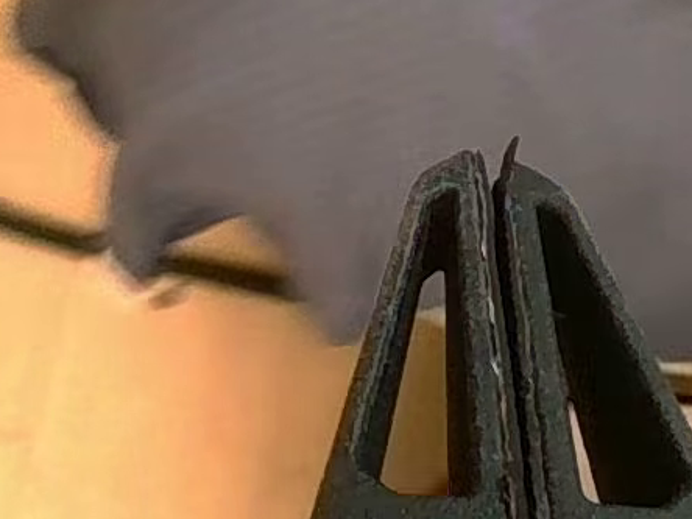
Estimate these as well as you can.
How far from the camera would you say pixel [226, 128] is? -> around 43.9 cm
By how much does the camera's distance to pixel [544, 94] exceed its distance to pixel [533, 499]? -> around 33.6 cm
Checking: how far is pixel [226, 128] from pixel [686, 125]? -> around 19.8 cm
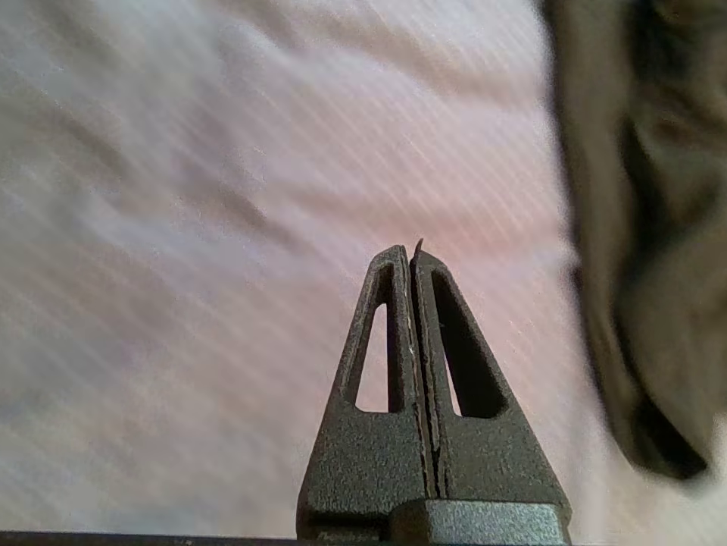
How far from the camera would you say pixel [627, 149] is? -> around 25.1 cm
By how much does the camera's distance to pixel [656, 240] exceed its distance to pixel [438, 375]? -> around 16.5 cm
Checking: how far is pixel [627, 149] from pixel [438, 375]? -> around 21.9 cm
